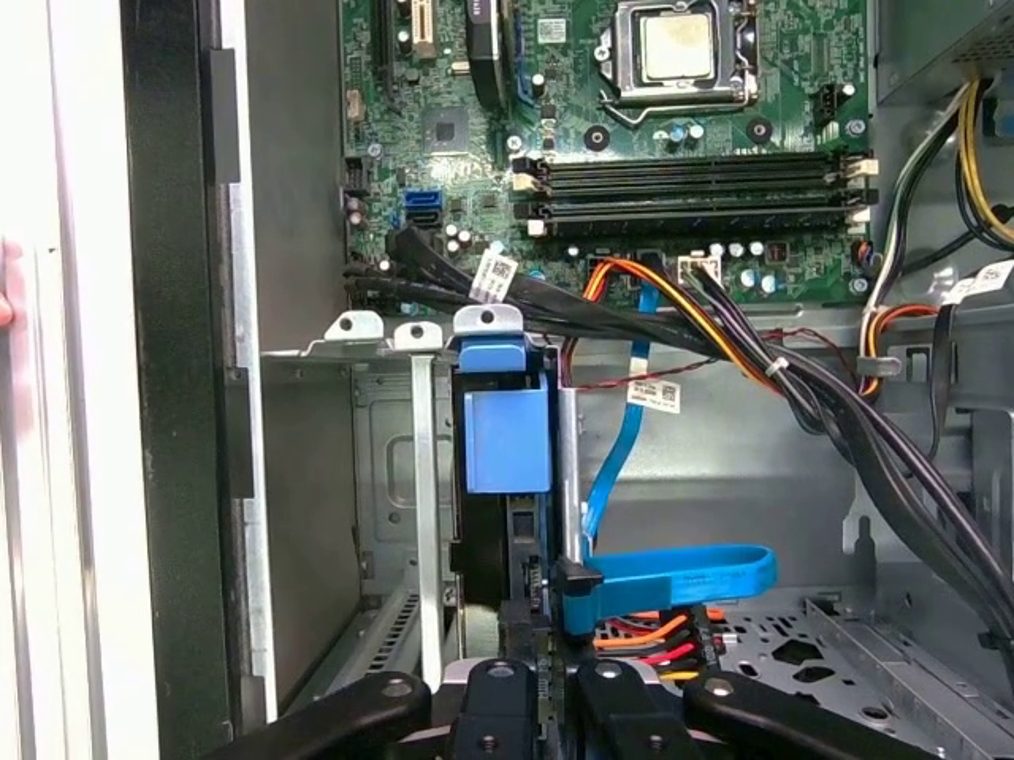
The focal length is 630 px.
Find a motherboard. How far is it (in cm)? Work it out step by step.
Pixel: (558, 135)
Endpoints: (344, 152), (869, 152)
Size in the image = 869 − 344 = 525 px
True size ≈ 24.2 cm
Depth = focal length × true size ÷ size in the image = 630 × 24.2 ÷ 525 = 29.0 cm
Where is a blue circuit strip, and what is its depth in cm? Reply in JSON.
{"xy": [621, 450], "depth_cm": 25.3}
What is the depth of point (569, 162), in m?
0.293
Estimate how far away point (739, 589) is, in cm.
17.6
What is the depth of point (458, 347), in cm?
16.7
